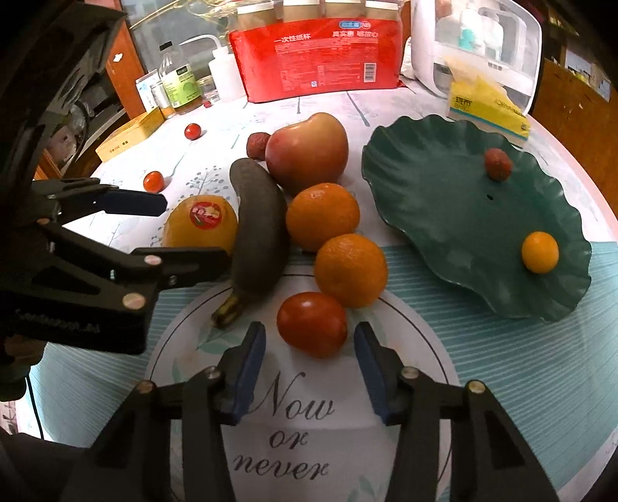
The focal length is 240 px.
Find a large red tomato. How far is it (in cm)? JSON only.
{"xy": [312, 323], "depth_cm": 10.7}
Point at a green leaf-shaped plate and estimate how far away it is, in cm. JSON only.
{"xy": [468, 224], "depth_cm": 14.9}
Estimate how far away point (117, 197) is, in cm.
12.1
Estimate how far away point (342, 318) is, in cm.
11.2
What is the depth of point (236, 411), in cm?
6.3
